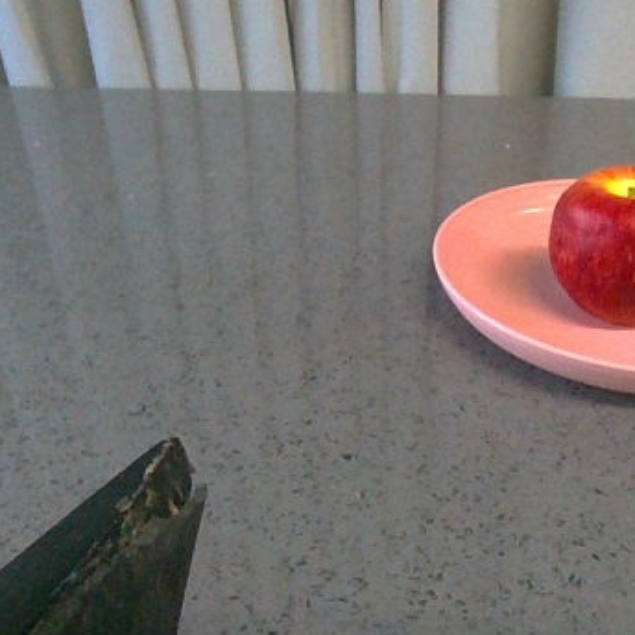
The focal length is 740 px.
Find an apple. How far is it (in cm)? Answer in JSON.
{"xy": [632, 227], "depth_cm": 30.8}
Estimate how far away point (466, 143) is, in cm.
60.4
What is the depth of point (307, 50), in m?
0.706
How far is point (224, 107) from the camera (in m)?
0.676
